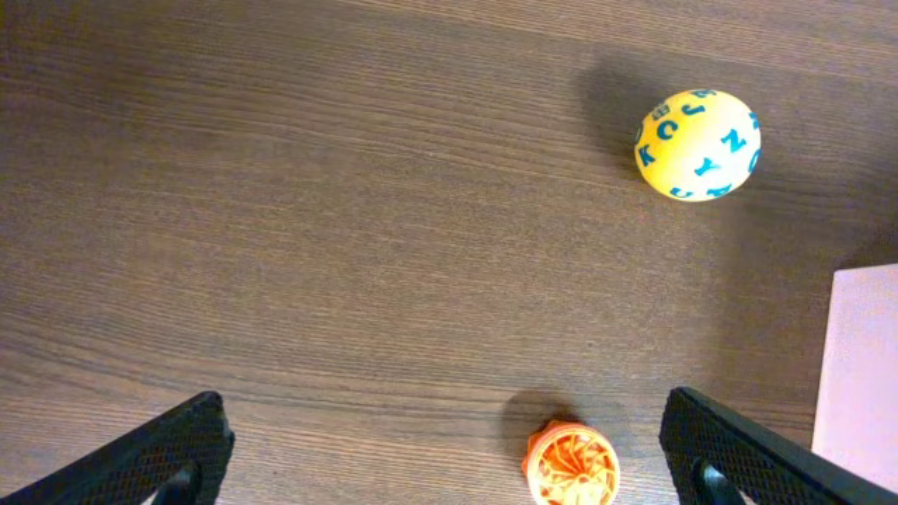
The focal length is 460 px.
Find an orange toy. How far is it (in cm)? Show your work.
Location: (571, 469)
Edges: (522, 462), (618, 462)
Apparent size = 618 - 522 = 96 px
Physical size ≈ 5.2 cm
Distance from the camera = focal length * physical size / apparent size = 460 * 5.2 / 96 = 24.9 cm
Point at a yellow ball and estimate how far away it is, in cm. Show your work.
Location: (696, 149)
Edges: (697, 90), (697, 201)
Apparent size = 201 - 90 = 111 px
Physical size ≈ 6.2 cm
Distance from the camera = focal length * physical size / apparent size = 460 * 6.2 / 111 = 25.7 cm
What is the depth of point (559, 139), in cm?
30.7
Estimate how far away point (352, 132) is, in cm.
30.0
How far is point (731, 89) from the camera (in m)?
0.319
